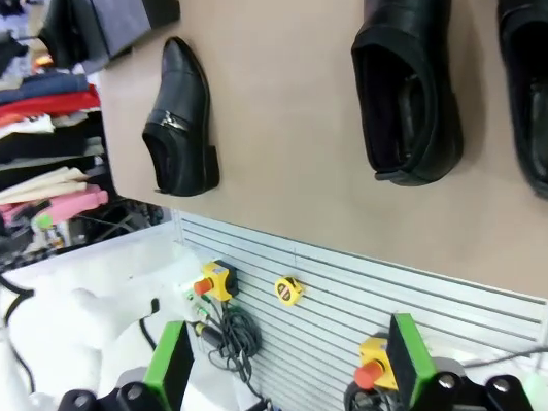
deeper object, the point at (470,190) vs the point at (308,346): The point at (308,346).
range to the point at (495,80): 27 cm.
the point at (115,37) z distance from camera: 66 cm.
range to the point at (516,312): 42 cm.
distance from camera to the point at (494,174): 30 cm.
viewer distance to the point at (503,342): 44 cm.
the point at (308,346) to the point at (115,37) straight line: 78 cm.
